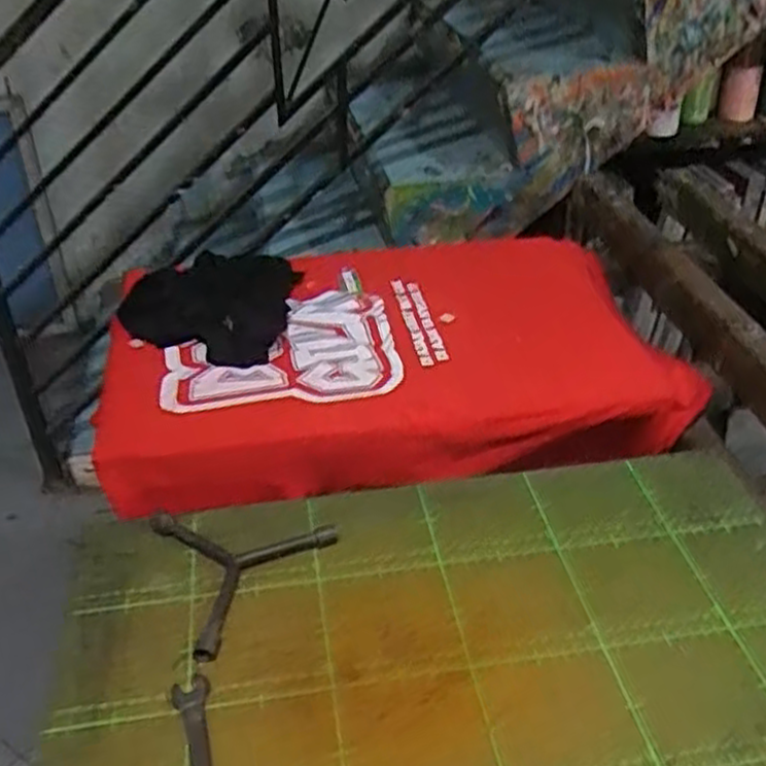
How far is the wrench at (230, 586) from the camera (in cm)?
68.1
